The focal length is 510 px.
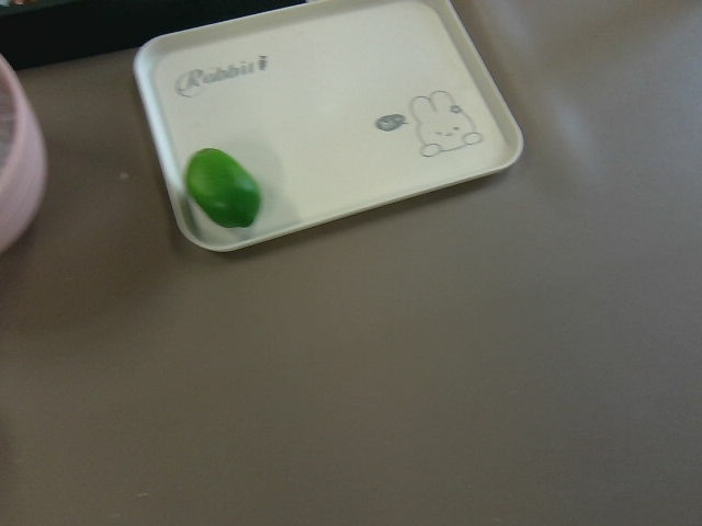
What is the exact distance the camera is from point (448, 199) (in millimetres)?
473

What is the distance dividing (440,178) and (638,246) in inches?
7.33

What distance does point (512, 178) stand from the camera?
482mm

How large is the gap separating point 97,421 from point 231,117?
29.5cm

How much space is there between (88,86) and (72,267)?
0.582 feet

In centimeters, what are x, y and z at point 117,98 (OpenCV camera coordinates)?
(-22.9, -16.5, 50.0)

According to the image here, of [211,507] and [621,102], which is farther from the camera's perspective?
[621,102]

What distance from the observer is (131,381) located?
41.7 centimetres

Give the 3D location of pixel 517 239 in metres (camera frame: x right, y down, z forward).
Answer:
(0.149, -0.024, 0.459)

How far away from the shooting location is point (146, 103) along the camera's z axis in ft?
1.553

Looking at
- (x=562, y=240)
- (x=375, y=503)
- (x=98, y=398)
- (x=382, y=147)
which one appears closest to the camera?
(x=375, y=503)

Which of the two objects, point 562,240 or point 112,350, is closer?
point 112,350

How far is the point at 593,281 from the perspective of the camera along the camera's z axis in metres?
0.444

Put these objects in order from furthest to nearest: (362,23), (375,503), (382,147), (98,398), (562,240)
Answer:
(362,23)
(382,147)
(562,240)
(98,398)
(375,503)

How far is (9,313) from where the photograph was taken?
42.8 cm

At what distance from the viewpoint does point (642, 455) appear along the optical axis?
1.273ft

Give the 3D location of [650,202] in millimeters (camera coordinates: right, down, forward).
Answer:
(277, -59, 471)

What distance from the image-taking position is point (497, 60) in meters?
0.533

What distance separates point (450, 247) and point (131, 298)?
28.1 cm

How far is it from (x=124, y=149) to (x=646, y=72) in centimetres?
52.9

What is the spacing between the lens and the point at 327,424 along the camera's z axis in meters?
0.404

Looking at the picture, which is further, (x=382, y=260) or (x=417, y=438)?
(x=382, y=260)

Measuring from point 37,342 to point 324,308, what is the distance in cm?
23.8
